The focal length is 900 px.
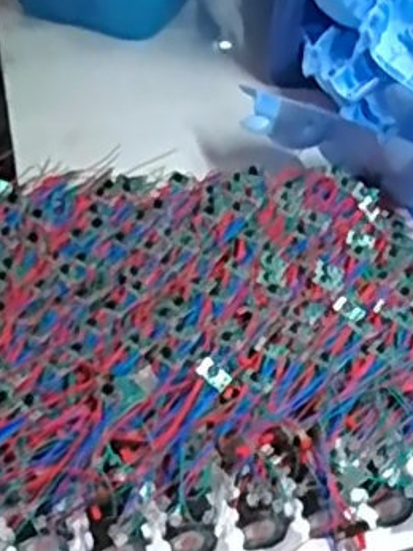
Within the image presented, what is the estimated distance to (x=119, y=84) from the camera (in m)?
0.755

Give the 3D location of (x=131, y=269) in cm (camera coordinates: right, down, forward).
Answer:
(-4.2, -0.3, 50.2)

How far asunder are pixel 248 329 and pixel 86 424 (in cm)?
10.5

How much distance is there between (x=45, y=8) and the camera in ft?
2.735

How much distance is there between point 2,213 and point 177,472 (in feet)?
0.627

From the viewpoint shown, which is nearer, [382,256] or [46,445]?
[46,445]

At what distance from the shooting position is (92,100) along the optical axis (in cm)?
74.2

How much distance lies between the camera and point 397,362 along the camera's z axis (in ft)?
1.538

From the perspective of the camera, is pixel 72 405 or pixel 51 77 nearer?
pixel 72 405

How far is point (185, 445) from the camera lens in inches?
16.66

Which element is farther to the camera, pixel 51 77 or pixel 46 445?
pixel 51 77

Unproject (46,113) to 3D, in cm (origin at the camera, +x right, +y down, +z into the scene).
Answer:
(-12.4, -12.6, 71.6)

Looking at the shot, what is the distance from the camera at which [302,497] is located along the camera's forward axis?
1.390 feet

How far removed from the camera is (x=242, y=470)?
0.423 metres

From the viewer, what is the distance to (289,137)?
2.041 ft

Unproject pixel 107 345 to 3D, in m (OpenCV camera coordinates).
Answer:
(-0.051, 0.036, 0.464)

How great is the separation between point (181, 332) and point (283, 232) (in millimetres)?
105

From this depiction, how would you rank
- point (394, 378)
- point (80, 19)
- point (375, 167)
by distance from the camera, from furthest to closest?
1. point (80, 19)
2. point (375, 167)
3. point (394, 378)

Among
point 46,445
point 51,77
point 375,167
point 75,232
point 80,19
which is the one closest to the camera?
point 46,445

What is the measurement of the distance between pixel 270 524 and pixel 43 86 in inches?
17.60

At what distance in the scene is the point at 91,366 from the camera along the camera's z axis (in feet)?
1.485

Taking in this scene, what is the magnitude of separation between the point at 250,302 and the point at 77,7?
0.431 m

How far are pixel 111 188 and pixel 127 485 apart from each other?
0.646ft
